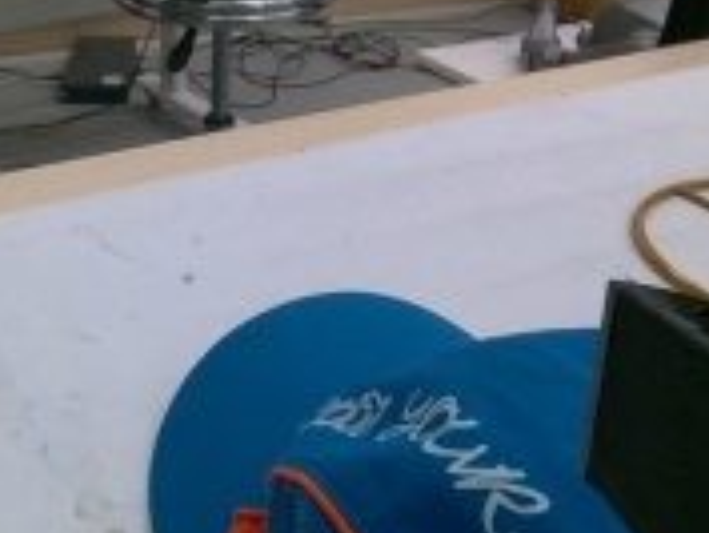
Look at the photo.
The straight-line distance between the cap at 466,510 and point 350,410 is 6.3 cm.
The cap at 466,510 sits 14.8 cm from the camera.
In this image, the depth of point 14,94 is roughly 219.1 cm.
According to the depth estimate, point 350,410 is 20.7 cm from the camera.
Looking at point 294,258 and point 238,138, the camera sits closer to point 294,258.
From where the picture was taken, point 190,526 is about 25.0 cm away.
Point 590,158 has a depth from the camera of 52.0 cm.
